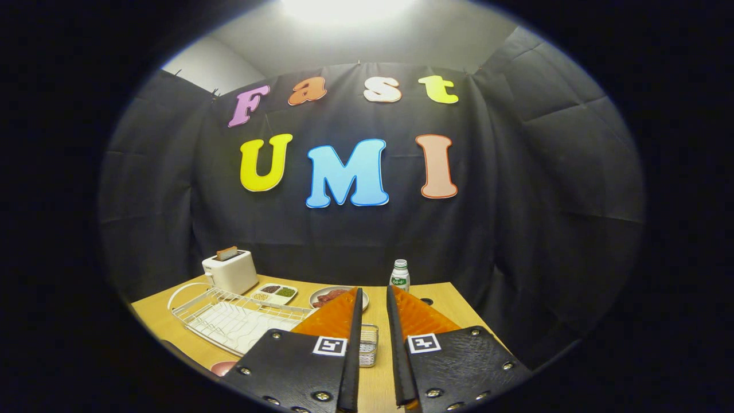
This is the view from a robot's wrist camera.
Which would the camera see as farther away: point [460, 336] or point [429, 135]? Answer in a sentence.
Depth comparison of point [460, 336] and point [429, 135]: the farther is point [429, 135].

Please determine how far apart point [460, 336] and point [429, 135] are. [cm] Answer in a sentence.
The segment joining point [460, 336] and point [429, 135] has a length of 82.0 cm.

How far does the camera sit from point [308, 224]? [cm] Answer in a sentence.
Point [308, 224] appears at a camera distance of 75.3 cm.

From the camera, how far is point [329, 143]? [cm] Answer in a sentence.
The depth of point [329, 143] is 73.7 cm.

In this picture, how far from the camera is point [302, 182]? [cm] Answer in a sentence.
The range from the camera to point [302, 182] is 74.8 cm.

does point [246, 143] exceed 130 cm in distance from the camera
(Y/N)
N

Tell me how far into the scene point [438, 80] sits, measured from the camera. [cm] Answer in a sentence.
Point [438, 80] has a depth from the camera of 71.5 cm.

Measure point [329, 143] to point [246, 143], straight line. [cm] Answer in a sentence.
Point [329, 143] and point [246, 143] sit about 47.1 cm from each other.

